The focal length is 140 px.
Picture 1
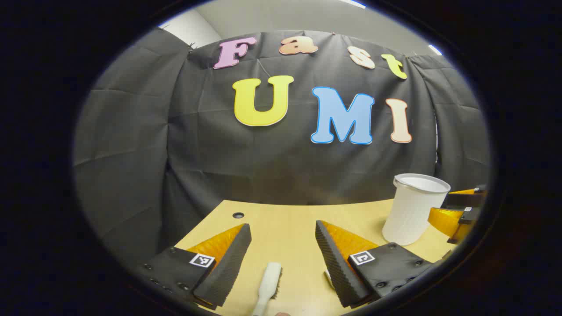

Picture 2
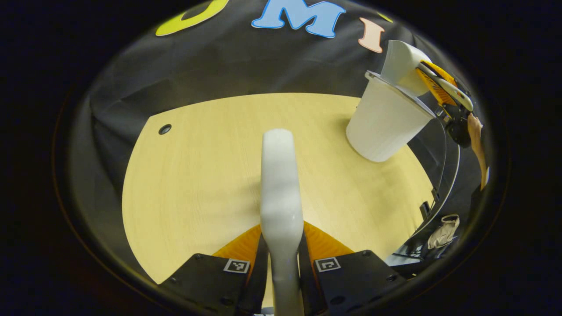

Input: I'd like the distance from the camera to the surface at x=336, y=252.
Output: 8 centimetres
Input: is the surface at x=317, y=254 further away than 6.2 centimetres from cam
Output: Yes
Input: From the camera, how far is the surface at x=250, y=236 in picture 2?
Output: 11 centimetres
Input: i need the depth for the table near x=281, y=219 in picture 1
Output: 57 centimetres
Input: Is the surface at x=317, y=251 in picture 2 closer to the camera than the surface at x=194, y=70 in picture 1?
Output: Yes
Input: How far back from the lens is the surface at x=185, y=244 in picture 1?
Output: 30 centimetres
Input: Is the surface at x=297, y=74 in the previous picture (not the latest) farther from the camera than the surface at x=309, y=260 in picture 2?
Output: Yes
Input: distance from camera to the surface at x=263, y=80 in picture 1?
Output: 68 centimetres
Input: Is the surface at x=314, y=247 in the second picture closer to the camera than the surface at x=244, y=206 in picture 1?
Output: Yes
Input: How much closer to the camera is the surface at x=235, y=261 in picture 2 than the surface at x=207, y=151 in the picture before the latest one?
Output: 64 centimetres
